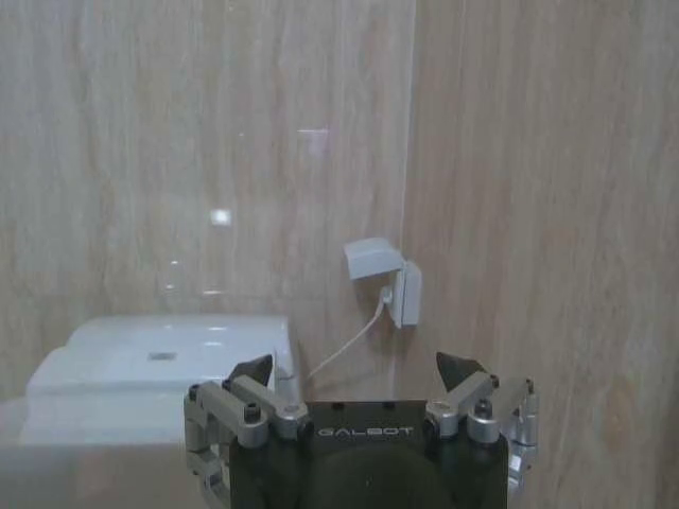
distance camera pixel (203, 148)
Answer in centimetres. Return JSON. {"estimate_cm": 74.6}
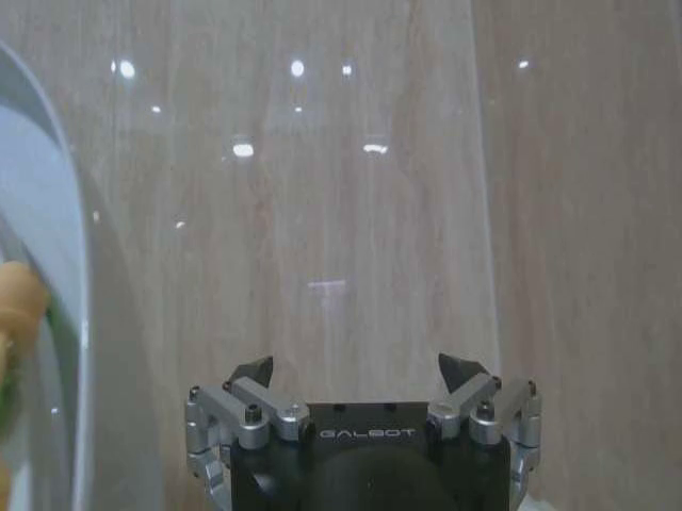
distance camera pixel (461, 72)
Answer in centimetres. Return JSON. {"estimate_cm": 45.9}
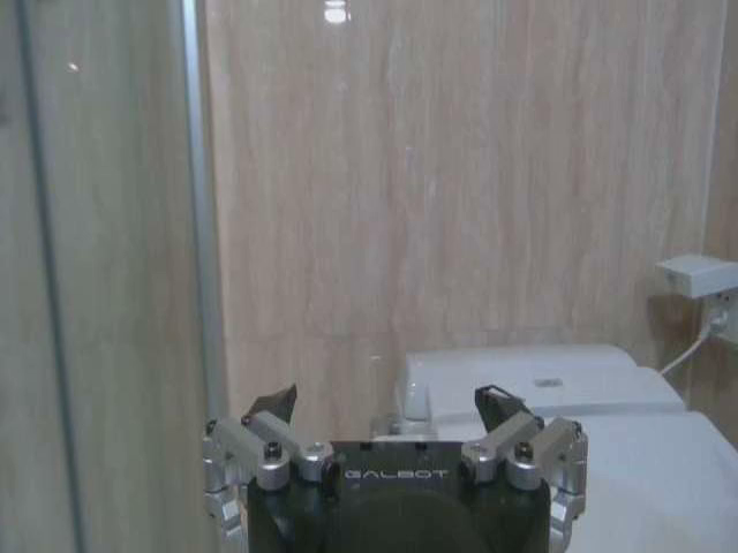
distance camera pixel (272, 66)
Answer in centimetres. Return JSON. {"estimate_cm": 74.4}
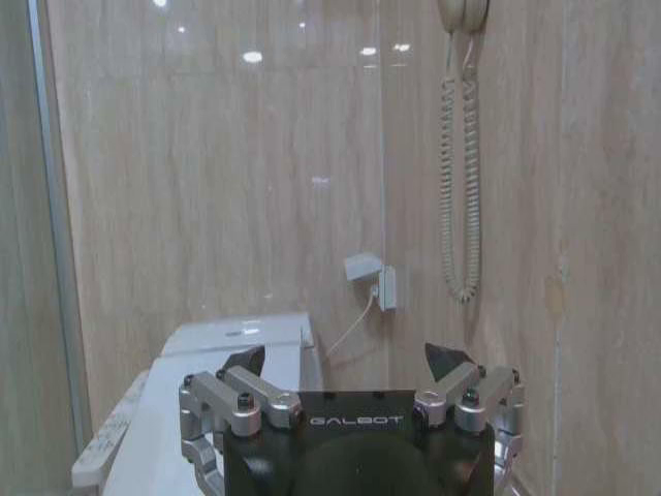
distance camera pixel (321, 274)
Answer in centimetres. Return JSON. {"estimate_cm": 114.7}
